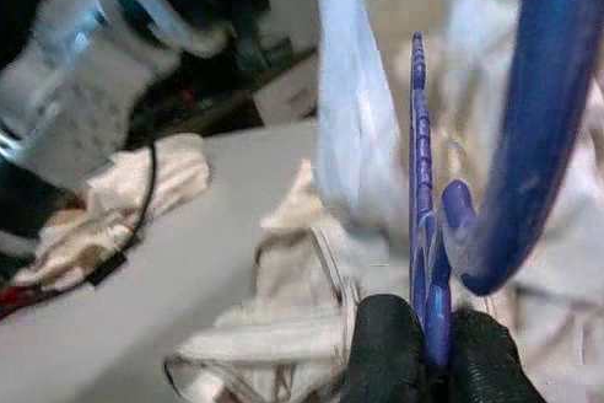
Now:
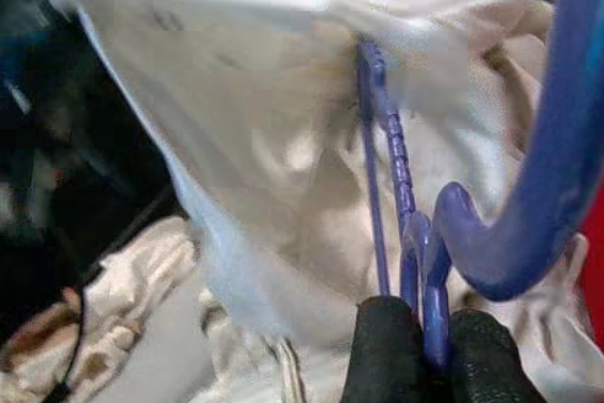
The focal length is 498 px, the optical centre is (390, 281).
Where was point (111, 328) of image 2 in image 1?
[112, 225]
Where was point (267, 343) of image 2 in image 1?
[332, 283]
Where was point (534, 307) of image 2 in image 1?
[582, 318]
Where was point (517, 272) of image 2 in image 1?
on the gripper
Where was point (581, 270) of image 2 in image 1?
out of view
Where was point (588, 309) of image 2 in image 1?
out of view
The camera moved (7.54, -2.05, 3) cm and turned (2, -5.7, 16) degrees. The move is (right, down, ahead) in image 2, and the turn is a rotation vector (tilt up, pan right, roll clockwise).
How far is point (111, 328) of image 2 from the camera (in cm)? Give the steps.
Match in image 1: (112, 225)
Lens distortion: small
Corrected for the turn = (112, 225) rotated by (-2, 5.7, -16) degrees = (171, 313)
Parallax in x = 171 - 111 = 60 px
Pixels from centre = 171 - 390 = -219 px
Depth = (focal length × move right - pixels from centre × move ahead) / parallax = (498 × 7.54 - (-219) × 3) / 60 = (3754.92 - (-657)) / 60 = 4411.92 / 60 = 73.5 cm
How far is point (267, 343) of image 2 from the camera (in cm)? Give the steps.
Match in image 1: (332, 283)
Lens distortion: small
Corrected for the turn = (332, 283) rotated by (-2, 5.7, -16) degrees = (386, 309)
Parallax in x = 386 - 267 = 119 px
Pixels from centre = 386 - 390 = -4 px
Depth = (focal length × move right - pixels from centre × move ahead) / parallax = (498 × 7.54 - (-4) × 3) / 119 = (3754.92 - (-12)) / 119 = 3766.92 / 119 = 31.7 cm
